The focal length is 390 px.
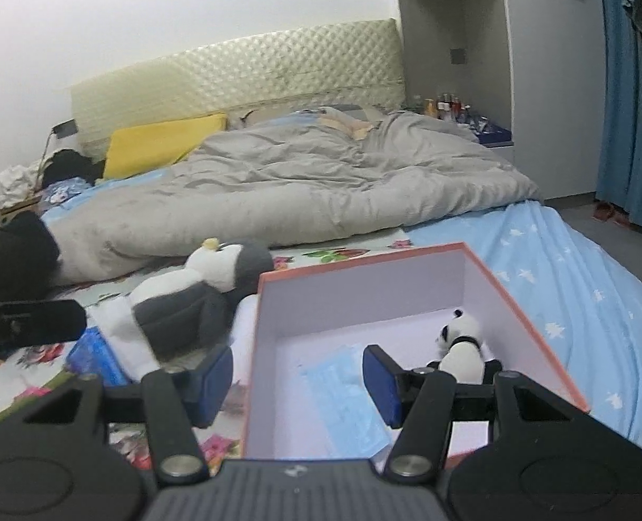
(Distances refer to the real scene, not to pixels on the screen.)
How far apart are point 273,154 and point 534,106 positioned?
4.728ft

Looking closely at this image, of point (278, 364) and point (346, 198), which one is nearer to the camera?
point (278, 364)

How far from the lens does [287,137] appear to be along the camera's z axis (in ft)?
4.008

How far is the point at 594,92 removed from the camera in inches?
65.95

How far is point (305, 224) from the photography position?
32.64 inches

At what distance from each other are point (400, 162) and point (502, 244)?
0.413 meters

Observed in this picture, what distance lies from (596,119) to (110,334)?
8.150ft

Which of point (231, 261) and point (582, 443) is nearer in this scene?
point (582, 443)

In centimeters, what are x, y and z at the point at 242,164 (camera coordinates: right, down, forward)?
(-23.9, -29.4, 115.4)

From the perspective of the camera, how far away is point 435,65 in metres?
1.978

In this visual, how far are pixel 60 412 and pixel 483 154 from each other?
122.7 cm

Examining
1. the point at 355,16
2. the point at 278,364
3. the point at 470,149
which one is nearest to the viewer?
the point at 278,364

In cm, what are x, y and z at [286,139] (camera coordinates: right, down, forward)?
(-10.7, -39.0, 121.8)

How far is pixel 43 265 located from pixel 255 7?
175.8 cm

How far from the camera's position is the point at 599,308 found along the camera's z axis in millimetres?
527

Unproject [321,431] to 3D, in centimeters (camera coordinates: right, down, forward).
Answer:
(0.2, 20.8, 44.4)

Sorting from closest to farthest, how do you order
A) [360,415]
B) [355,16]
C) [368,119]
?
[360,415] → [368,119] → [355,16]

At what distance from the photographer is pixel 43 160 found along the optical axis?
69.19 inches

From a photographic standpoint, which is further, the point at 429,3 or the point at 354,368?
the point at 429,3

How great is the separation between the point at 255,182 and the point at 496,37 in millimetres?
1525

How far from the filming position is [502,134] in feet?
5.799

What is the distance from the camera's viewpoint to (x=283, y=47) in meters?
1.834

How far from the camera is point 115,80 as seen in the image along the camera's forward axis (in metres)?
1.788
